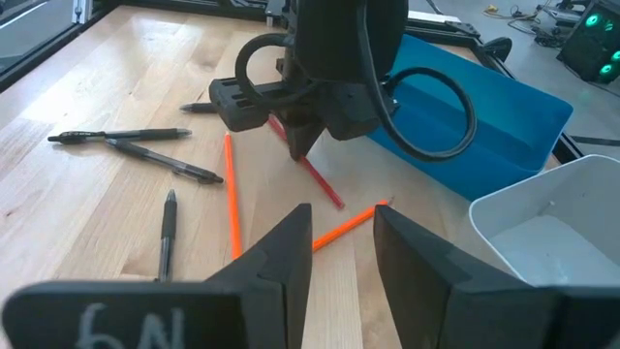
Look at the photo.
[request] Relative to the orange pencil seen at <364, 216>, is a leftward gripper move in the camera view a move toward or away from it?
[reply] away from
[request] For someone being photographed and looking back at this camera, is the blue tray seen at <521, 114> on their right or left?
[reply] left
